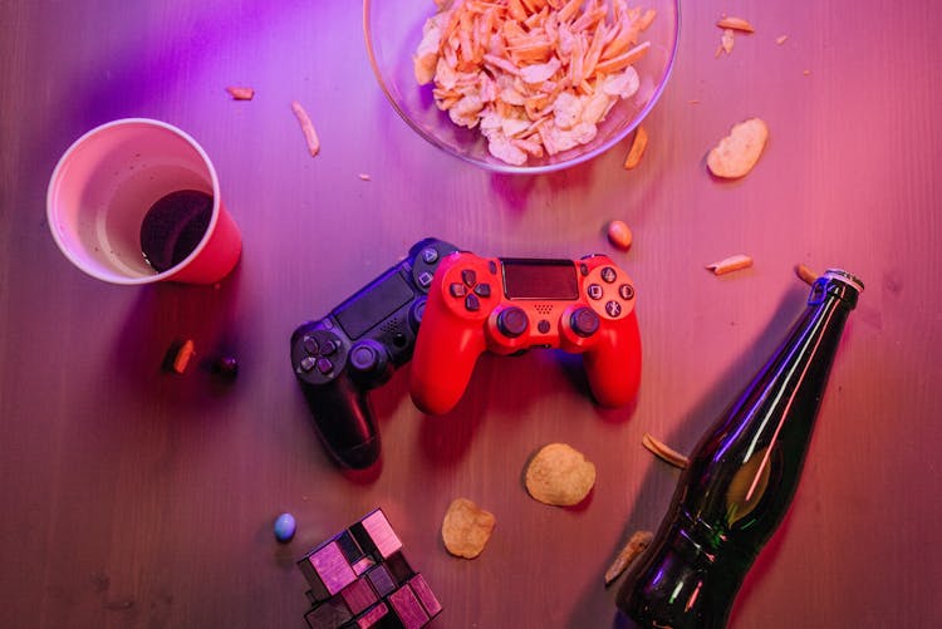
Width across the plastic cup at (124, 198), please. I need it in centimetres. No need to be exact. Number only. 11
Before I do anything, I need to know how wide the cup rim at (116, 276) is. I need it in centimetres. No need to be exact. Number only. 10
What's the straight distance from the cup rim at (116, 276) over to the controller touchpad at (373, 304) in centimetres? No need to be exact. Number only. 16
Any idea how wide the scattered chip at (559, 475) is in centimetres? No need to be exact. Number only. 5
